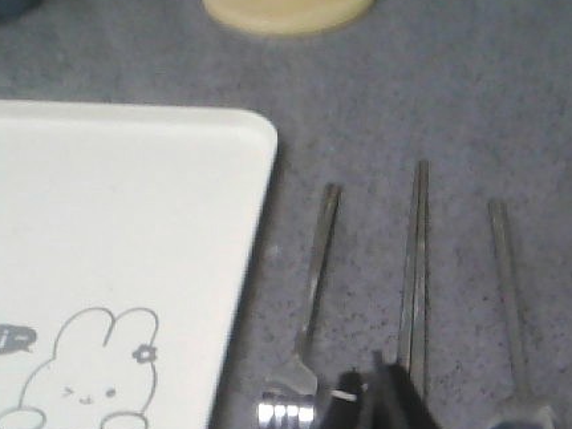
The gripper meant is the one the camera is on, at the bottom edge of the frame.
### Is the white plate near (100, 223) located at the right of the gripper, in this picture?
No

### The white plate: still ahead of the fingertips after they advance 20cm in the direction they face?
Yes

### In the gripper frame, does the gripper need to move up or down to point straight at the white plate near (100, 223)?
Down

